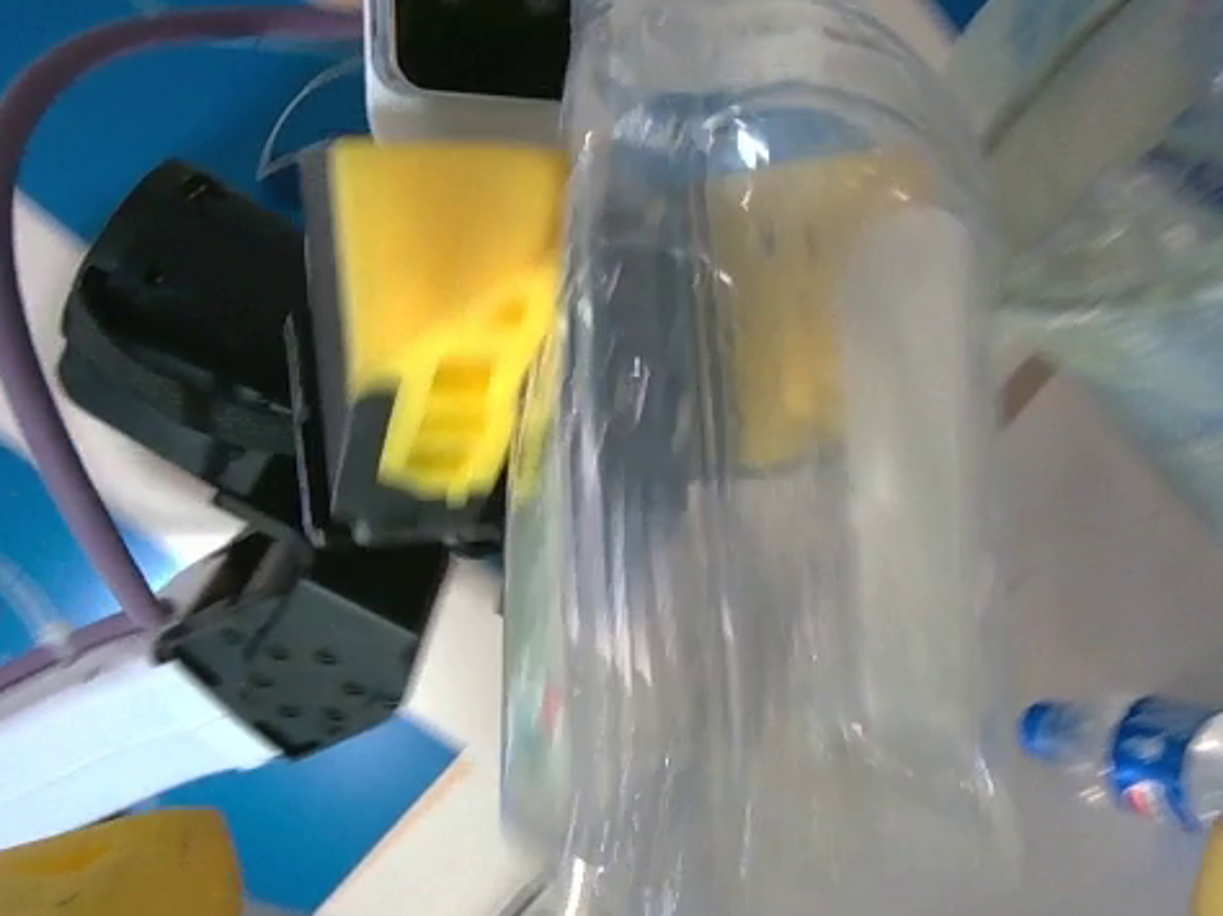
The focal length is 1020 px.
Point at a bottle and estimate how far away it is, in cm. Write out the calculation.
Location: (1175, 759)
Edge pixels: (1172, 822), (1187, 702)
Size in the image = sqrt((1187 - 1172)**2 + (822 - 702)**2) = 121 px
True size ~ 5.3 cm
Depth = focal length * true size / size in the image = 1020 * 5.3 / 121 = 44.7 cm
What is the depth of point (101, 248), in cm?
23.4
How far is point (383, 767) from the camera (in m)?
0.758
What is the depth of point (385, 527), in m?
0.170
